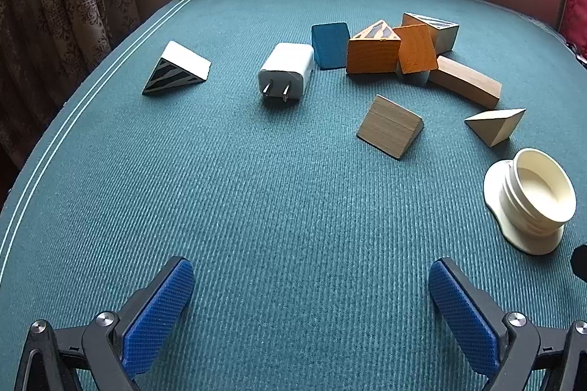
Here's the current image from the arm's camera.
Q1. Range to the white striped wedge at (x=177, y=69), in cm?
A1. Close to 19.1 cm.

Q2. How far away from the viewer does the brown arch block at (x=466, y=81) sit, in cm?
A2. Maybe 18.3 cm.

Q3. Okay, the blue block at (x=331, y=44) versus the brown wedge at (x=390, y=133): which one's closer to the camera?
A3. The brown wedge.

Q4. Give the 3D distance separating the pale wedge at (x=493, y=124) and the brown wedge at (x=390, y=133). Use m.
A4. About 0.074 m apart.

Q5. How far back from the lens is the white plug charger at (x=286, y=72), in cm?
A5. 17.1 cm, roughly.

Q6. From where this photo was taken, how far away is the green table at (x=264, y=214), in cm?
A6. The green table at (x=264, y=214) sits about 13.2 cm away.

